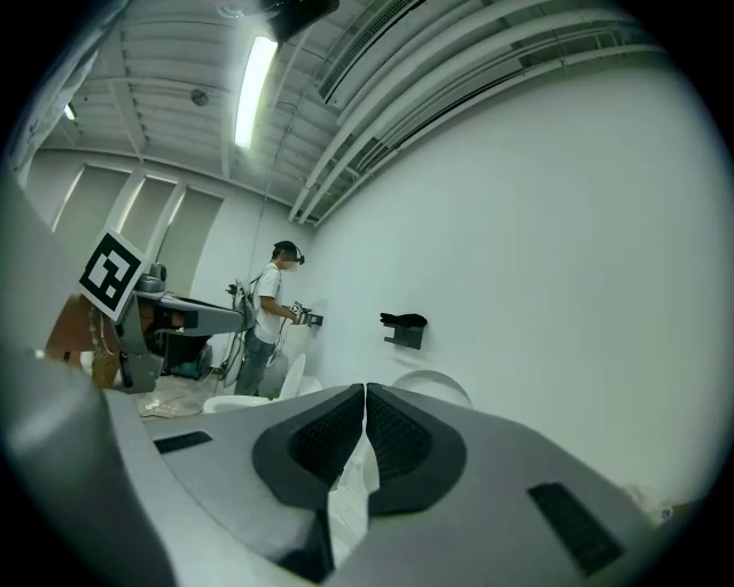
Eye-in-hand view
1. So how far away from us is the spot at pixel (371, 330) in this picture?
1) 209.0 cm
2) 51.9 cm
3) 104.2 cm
3) 104.2 cm
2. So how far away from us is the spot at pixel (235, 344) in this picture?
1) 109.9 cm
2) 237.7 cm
1) 109.9 cm
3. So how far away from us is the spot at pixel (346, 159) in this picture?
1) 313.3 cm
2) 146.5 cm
2) 146.5 cm
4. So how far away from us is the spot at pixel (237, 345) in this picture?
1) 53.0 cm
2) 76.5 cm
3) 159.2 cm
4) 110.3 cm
4) 110.3 cm
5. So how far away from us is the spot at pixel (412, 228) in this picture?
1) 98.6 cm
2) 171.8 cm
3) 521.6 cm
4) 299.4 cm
1) 98.6 cm
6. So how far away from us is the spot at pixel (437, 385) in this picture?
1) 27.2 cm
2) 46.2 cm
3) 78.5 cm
2) 46.2 cm
